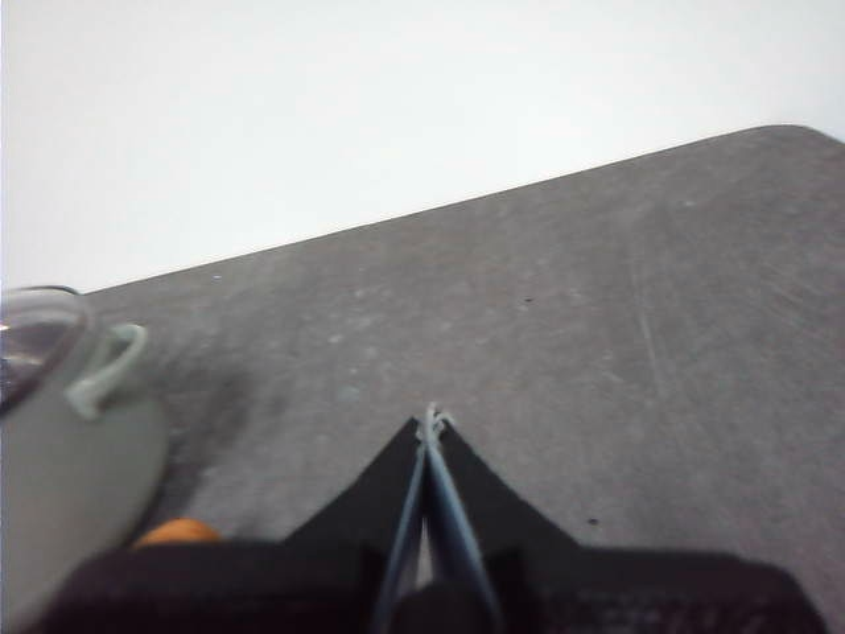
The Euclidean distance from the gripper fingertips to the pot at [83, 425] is 31.2 centimetres.
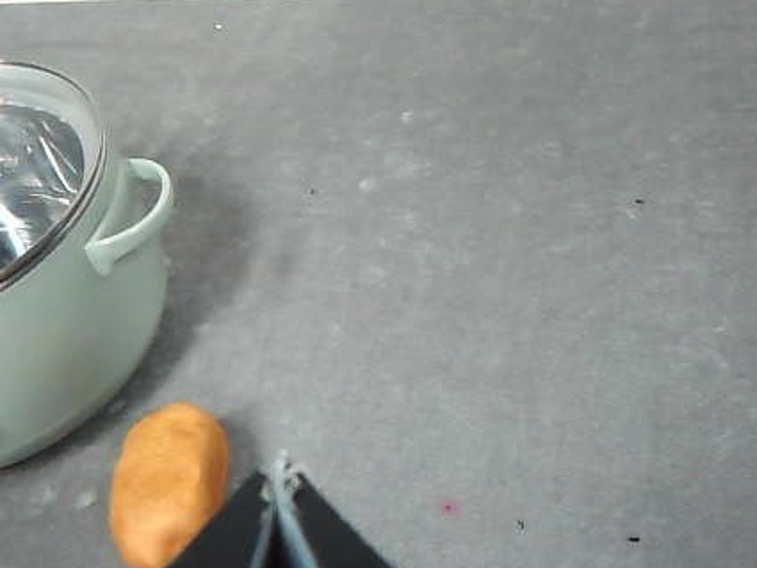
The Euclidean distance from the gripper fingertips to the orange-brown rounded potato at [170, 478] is 27.5 centimetres.
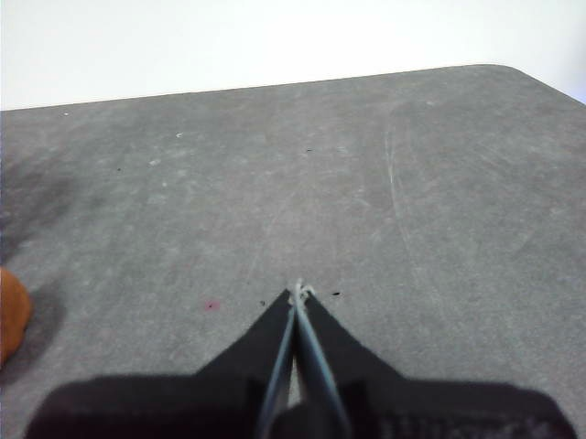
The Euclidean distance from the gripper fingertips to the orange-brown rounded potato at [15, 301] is 22.6 centimetres.
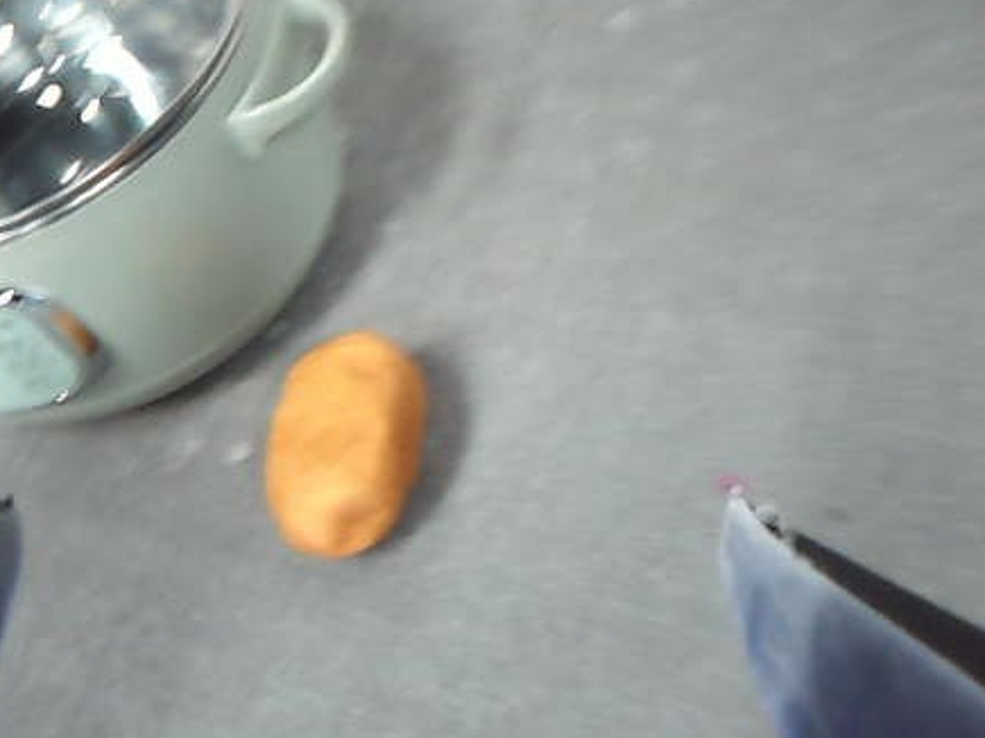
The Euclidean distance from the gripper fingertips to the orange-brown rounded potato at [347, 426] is 24.5 centimetres.
